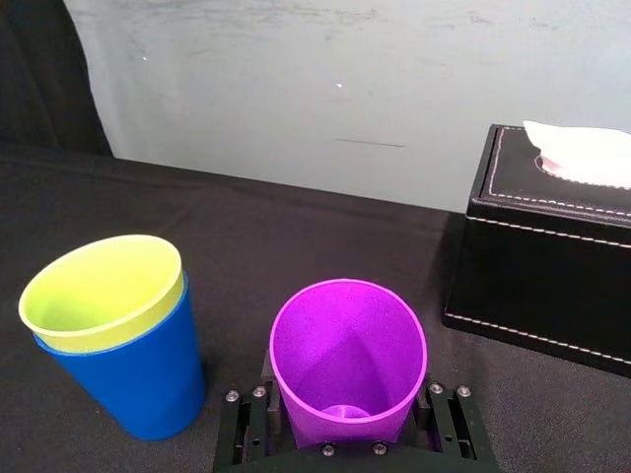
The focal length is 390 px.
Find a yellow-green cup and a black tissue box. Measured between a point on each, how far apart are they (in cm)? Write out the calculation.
Yellow-green cup: at (100, 296), depth ~ 19.3 cm
Black tissue box: at (542, 281), depth ~ 20.9 cm
Gap across the image ~ 23.1 cm
Depth gap = 20.9 - 19.3 = 1.6 cm
Distance = sqrt(gap across the image**2 + depth gap**2) = sqrt(23.1**2 + 1.6**2) = 23.2 cm
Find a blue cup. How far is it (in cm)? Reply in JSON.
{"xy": [148, 379], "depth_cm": 16.6}
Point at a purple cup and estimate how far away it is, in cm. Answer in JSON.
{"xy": [349, 349], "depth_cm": 18.2}
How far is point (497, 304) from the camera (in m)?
0.230
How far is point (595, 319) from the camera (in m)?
0.208
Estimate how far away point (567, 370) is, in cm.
22.6
